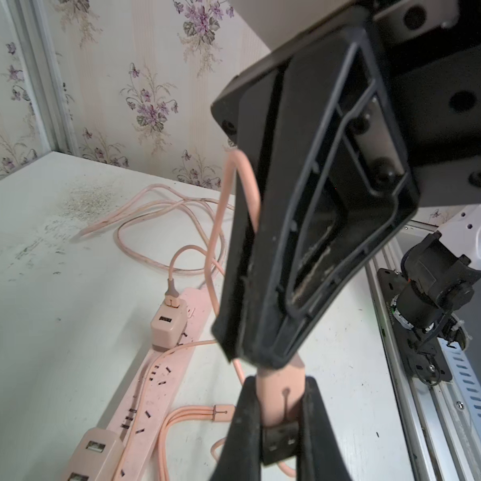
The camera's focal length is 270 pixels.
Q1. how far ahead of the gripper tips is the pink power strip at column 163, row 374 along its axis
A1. The pink power strip at column 163, row 374 is 5.2in ahead.

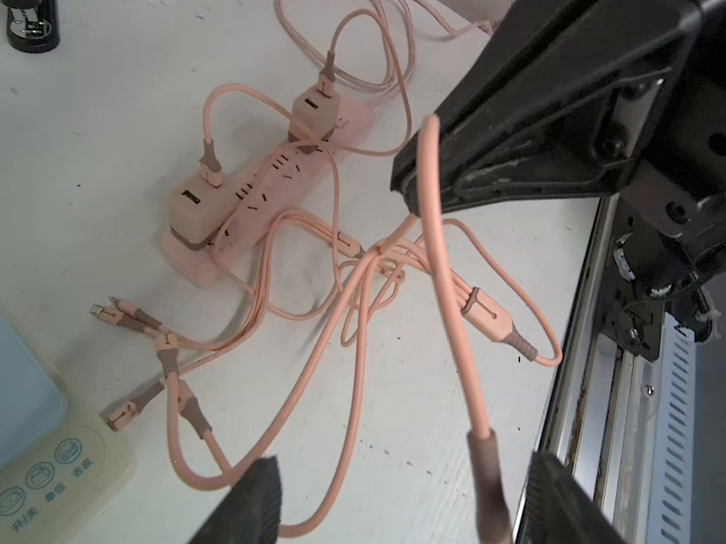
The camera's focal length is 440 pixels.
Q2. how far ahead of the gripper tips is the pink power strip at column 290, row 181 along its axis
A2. The pink power strip at column 290, row 181 is 11.5in ahead.

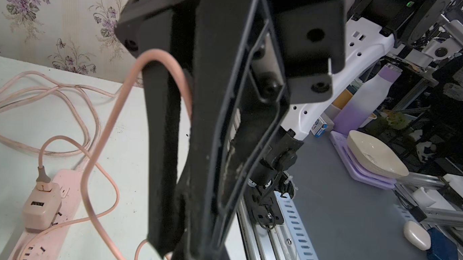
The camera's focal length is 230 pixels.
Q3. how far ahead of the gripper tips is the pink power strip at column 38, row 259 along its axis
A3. The pink power strip at column 38, row 259 is 3.8in ahead.

